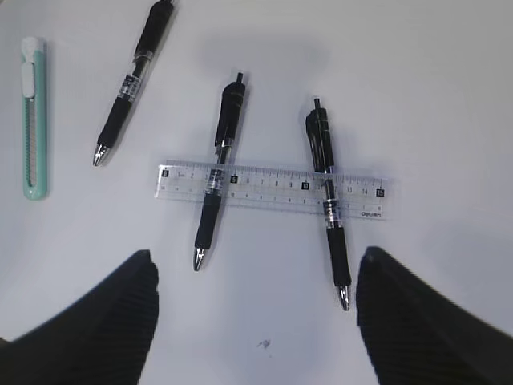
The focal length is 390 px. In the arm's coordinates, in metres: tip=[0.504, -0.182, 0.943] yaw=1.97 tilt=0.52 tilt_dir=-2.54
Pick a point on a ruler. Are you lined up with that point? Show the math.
Ruler: at (273, 190)
Where the gripper would land: (274, 230)
Error right in the image ≈ 0.000 m
Error up in the image ≈ 0.027 m
Image right, in the arm's axes = (cos(yaw), sin(yaw)) = (cos(1.97), sin(1.97)) = (-0.389, 0.921)
Image up, in the arm's axes = (-sin(yaw), cos(yaw)) = (-0.921, -0.389)
Move = error right × image right + error up × image up = 0.000 × (-0.389, 0.921) + 0.027 × (-0.921, -0.389) = (-0.025, -0.011) m
New position = tip + move = (0.504, -0.182) + (-0.025, -0.011) = (0.479, -0.193) m
Distance to move = √((-0.025)² + (-0.011)²) = 0.027 m
Lined up (within 0.02 m)? 0.027 ≥ 0.02, so no
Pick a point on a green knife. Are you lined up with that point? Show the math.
Green knife: at (34, 115)
Where the gripper would land: (274, 230)
Error right in the image ≈ -0.183 m
Error up in the image ≈ 0.087 m
Image right, in the arm's axes = (cos(yaw), sin(yaw)) = (cos(1.97), sin(1.97)) = (-0.389, 0.921)
Image up, in the arm's axes = (-sin(yaw), cos(yaw)) = (-0.921, -0.389)
Move = error right × image right + error up × image up = -0.183 × (-0.389, 0.921) + 0.087 × (-0.921, -0.389) = (-0.009, -0.202) m
New position = tip + move = (0.504, -0.182) + (-0.009, -0.202) = (0.495, -0.384) m
Distance to move = √((-0.009)² + (-0.202)²) = 0.202 m
Lined up (within 0.02 m)? 0.202 ≥ 0.02, so no
